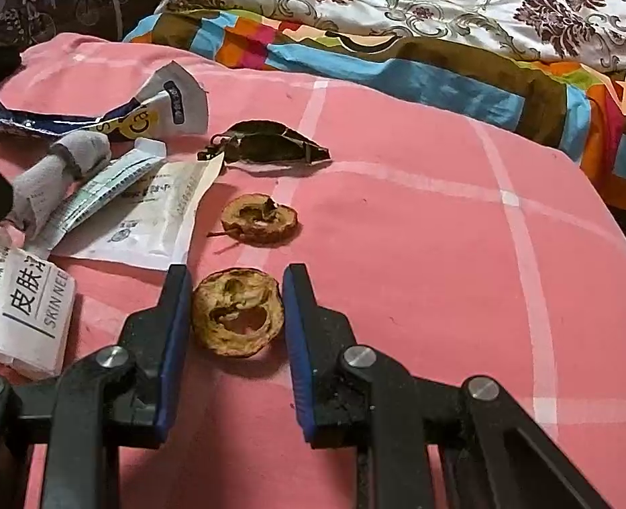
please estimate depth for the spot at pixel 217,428 10.0cm.
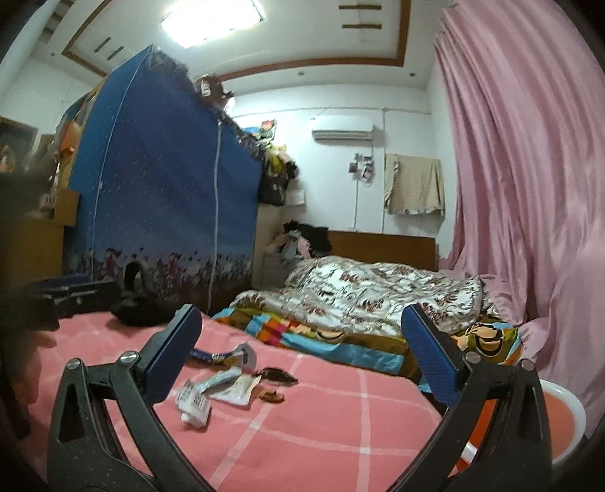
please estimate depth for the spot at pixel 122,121 68.1cm.
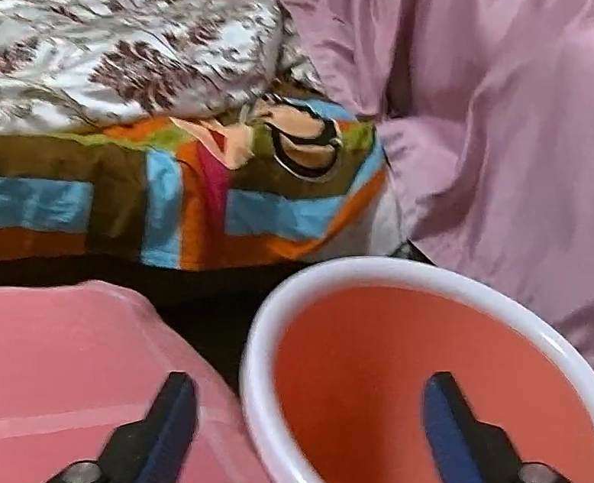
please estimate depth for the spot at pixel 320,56 102.0cm.
